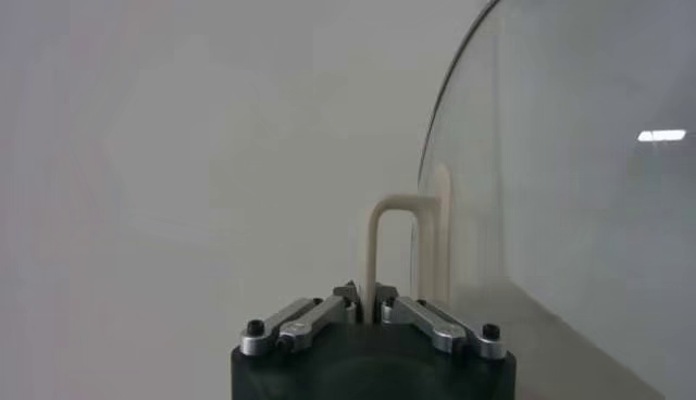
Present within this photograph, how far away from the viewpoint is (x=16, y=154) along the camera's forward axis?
58.2 centimetres

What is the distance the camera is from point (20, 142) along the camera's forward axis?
22.90 inches

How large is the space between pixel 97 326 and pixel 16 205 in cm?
23.9

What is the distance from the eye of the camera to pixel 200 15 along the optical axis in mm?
565

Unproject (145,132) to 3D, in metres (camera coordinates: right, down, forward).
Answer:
(-0.327, -0.111, 0.567)

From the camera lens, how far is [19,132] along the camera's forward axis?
1.911ft

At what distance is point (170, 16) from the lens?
568 millimetres

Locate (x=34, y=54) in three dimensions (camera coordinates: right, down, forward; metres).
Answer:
(-0.517, -0.240, 0.580)

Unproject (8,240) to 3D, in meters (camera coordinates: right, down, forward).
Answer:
(-0.565, 0.065, 0.586)

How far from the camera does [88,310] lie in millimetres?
576

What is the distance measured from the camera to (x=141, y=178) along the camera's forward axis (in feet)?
1.86

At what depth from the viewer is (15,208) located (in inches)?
22.94

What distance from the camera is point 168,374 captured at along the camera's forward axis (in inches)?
22.51
